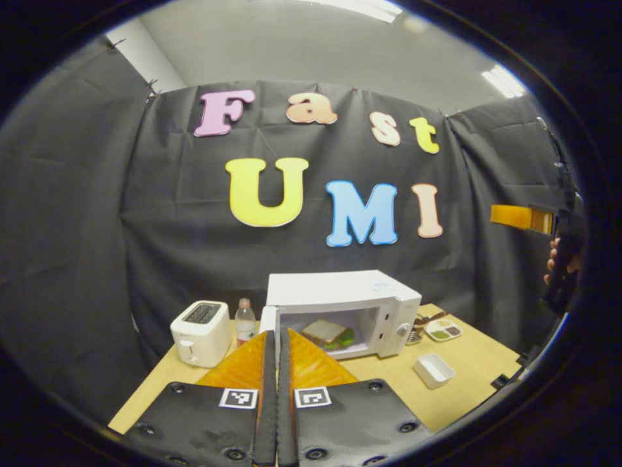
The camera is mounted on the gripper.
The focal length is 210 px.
quick q: the spot at pixel (251, 100) farther from cam than the spot at pixel (426, 196)? Answer yes or no.
no
Find the depth of the spot at pixel (351, 181). No need to be exact.
92 cm
Find the depth of the spot at pixel (182, 249). No need to be exact.
70 cm
